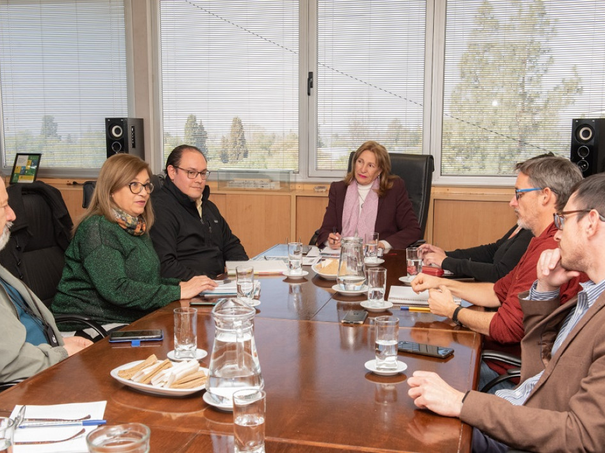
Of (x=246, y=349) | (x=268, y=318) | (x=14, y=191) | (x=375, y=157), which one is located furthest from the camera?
(x=375, y=157)

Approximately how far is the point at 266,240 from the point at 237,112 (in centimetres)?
132

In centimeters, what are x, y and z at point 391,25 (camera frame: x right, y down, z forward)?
(79, -180, 573)

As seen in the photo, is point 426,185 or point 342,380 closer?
point 342,380

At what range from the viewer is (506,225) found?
5.37 metres

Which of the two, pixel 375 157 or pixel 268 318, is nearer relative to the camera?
pixel 268 318

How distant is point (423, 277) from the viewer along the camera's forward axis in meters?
2.44

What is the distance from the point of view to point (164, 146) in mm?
6324

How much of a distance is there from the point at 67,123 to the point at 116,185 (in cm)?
425

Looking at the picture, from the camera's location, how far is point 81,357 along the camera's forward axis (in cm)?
173

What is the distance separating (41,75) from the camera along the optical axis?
6543 mm

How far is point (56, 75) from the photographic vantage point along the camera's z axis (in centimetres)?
651

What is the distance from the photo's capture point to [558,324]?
1.81 metres

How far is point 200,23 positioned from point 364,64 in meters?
1.63

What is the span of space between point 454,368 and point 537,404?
22cm

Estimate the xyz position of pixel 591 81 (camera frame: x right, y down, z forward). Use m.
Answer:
(2.43, -1.22, 5.38)

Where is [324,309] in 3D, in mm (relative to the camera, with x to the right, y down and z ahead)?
(78, 294, 2252)

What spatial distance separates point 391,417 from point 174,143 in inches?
210

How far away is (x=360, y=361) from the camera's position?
1684 mm

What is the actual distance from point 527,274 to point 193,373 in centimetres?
123

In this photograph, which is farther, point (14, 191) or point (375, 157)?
point (375, 157)

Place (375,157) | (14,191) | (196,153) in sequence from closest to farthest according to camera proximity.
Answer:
(14,191)
(196,153)
(375,157)

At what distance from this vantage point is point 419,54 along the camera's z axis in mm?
5706
